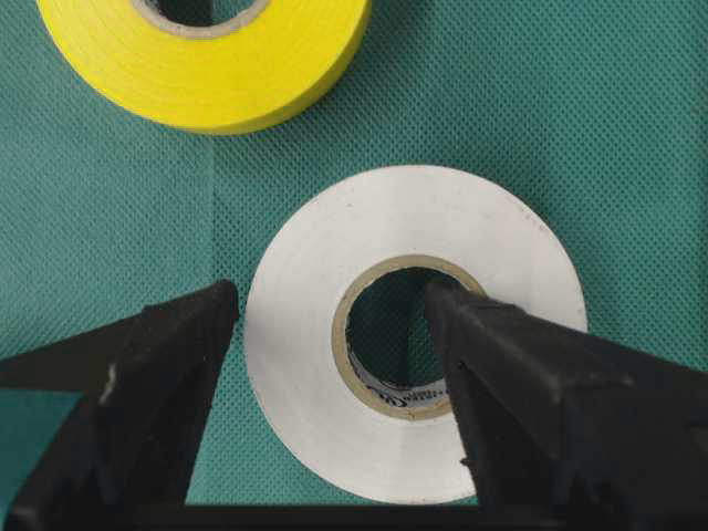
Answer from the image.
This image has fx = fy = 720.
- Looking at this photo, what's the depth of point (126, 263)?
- About 7.0in
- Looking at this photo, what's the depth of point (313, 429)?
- About 6.3in
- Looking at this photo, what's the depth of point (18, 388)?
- About 3.5in
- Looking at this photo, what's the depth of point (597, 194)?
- About 6.8in
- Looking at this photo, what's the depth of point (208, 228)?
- About 6.9in
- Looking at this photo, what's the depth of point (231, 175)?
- About 6.9in
